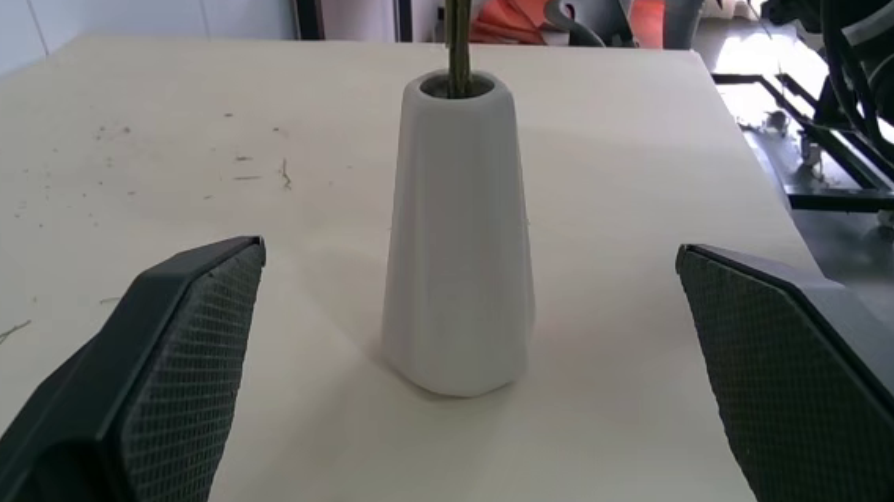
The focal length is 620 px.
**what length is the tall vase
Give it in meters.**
About 0.141 m.

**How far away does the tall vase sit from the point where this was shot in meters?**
About 0.261 m.

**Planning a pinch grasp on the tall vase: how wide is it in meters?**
About 0.059 m.

